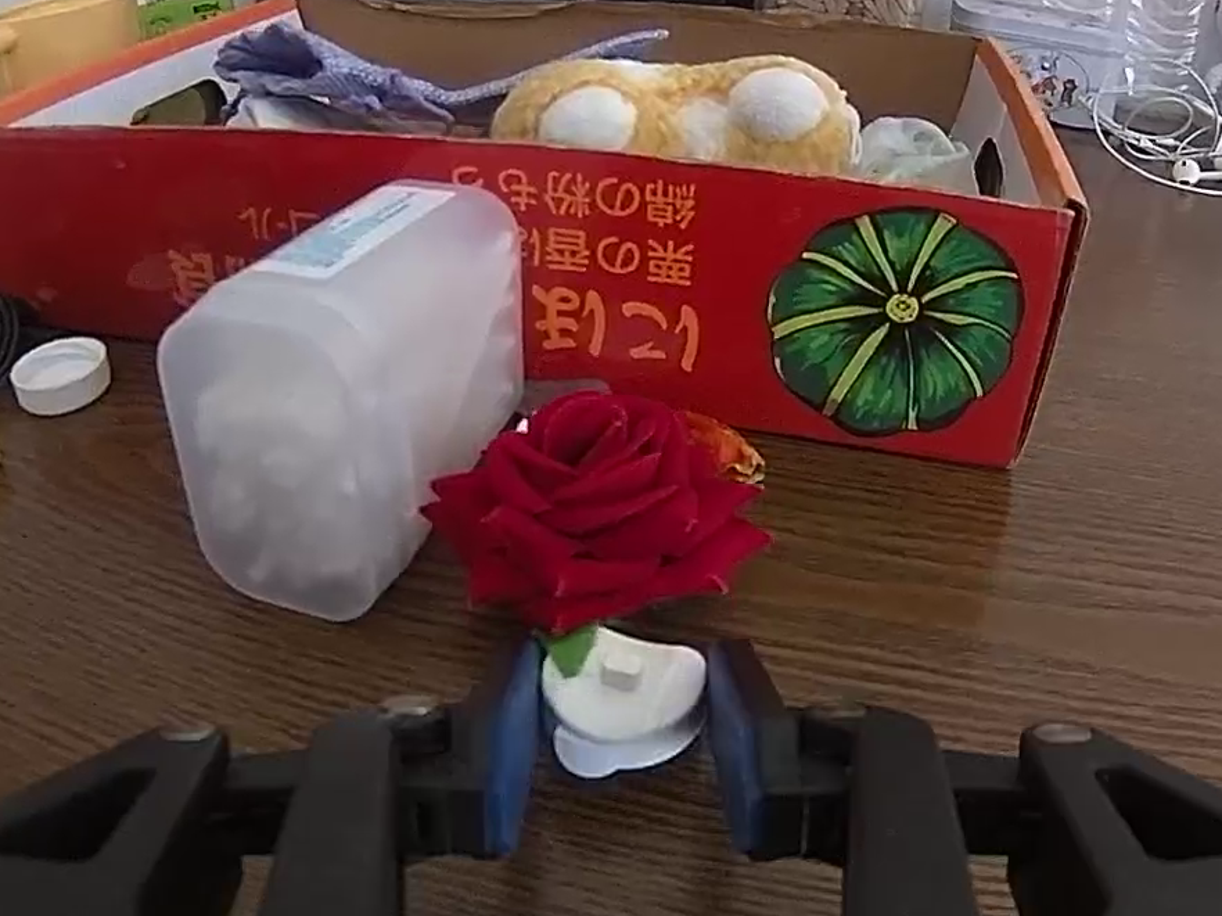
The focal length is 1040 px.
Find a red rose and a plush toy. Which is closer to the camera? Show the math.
Red rose: at (586, 517), depth ≈ 17.6 cm
Plush toy: at (747, 110), depth ≈ 25.8 cm
Comparison: 17.6 < 25.8
Closer: red rose
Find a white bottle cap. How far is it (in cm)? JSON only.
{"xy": [63, 373], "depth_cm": 26.3}
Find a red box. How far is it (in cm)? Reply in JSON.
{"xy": [879, 316], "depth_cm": 23.4}
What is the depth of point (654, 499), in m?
0.179
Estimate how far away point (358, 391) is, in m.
0.172
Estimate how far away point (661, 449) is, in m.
0.186
